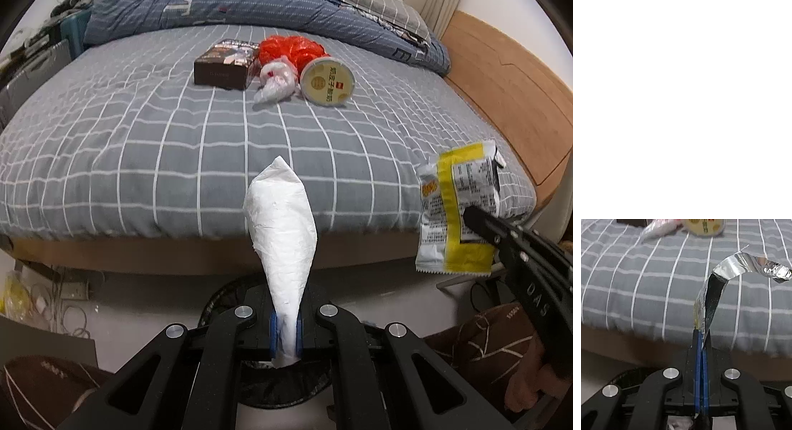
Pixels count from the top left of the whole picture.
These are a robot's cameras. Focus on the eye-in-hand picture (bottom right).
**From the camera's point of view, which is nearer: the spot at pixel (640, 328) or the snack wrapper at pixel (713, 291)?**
The snack wrapper at pixel (713, 291)

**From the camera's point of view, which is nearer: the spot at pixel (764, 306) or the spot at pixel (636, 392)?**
The spot at pixel (636, 392)

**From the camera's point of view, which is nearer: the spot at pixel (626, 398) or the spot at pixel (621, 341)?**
The spot at pixel (626, 398)

